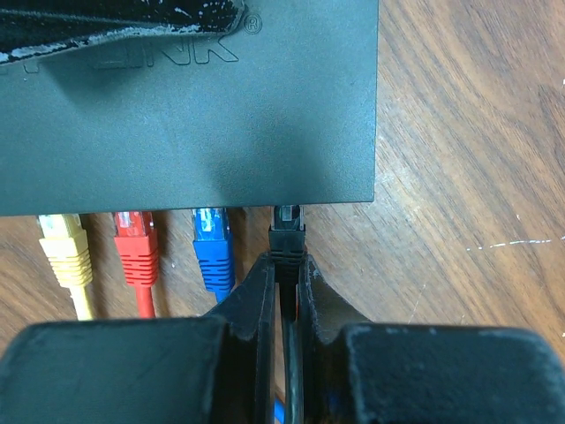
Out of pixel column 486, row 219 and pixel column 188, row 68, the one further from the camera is pixel column 486, row 219.
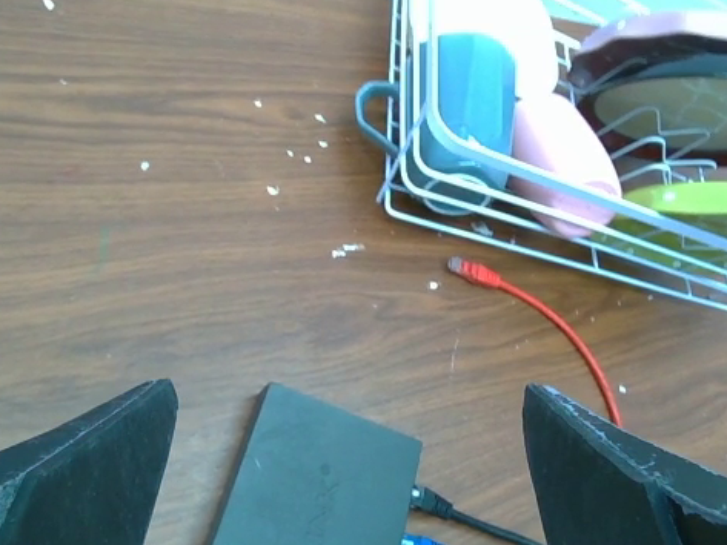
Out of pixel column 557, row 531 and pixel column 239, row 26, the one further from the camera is pixel column 239, row 26.
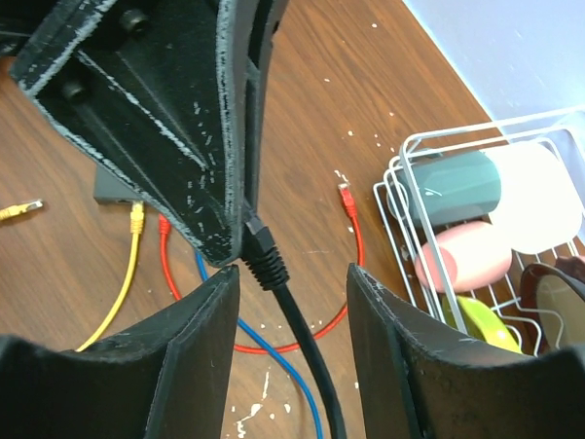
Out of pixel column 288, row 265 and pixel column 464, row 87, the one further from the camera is pixel column 464, row 87.
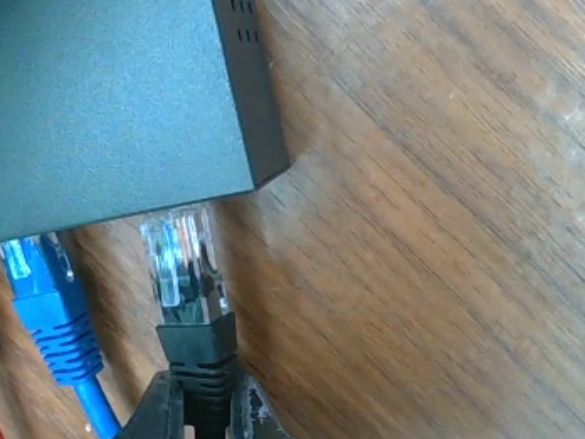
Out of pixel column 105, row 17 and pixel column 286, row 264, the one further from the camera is pixel column 286, row 264.
